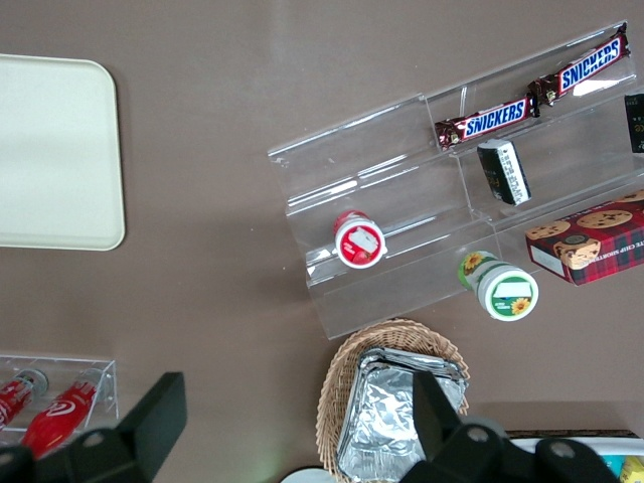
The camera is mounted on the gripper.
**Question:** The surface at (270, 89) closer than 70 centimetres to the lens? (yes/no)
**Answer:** Yes

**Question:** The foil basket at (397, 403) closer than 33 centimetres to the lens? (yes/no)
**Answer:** No

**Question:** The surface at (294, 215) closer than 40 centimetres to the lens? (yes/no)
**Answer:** No

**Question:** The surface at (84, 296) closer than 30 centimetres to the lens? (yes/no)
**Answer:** No

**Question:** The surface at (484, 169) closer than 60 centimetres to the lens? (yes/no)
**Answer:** Yes

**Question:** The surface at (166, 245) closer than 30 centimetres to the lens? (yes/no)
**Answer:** No

